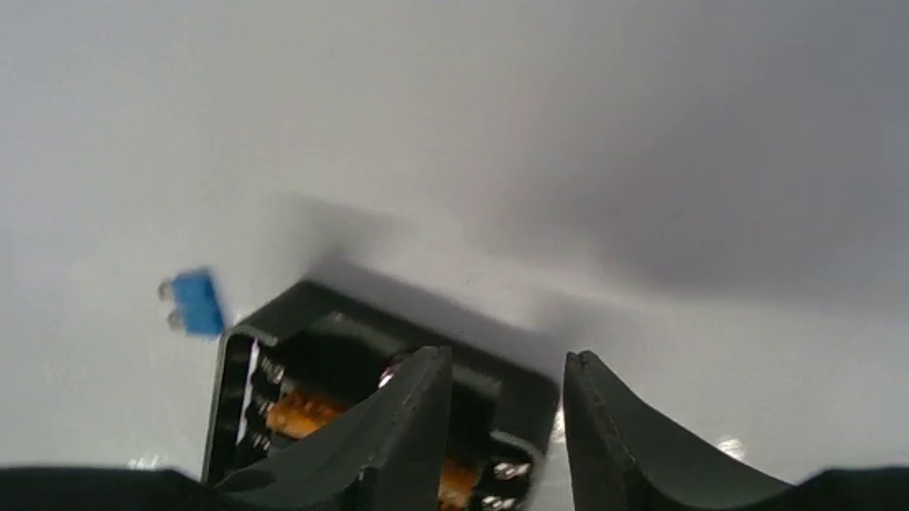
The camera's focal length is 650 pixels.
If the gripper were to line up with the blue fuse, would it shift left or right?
Left

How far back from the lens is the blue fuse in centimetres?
Approximately 19.9 centimeters

